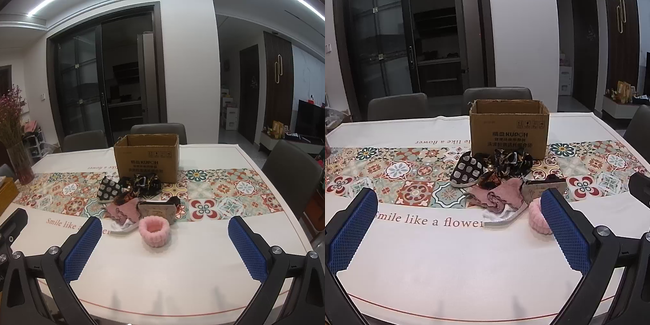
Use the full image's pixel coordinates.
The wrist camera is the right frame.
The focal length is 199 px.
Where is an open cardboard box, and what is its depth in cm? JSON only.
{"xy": [509, 127], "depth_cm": 55.1}
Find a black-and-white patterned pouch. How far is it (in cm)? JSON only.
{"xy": [465, 170], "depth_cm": 50.9}
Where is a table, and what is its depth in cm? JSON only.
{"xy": [428, 268], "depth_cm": 30.6}
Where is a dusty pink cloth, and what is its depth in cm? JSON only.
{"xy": [501, 196], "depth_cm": 42.5}
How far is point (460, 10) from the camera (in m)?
1.658
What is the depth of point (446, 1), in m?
3.143
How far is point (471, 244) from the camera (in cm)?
35.1
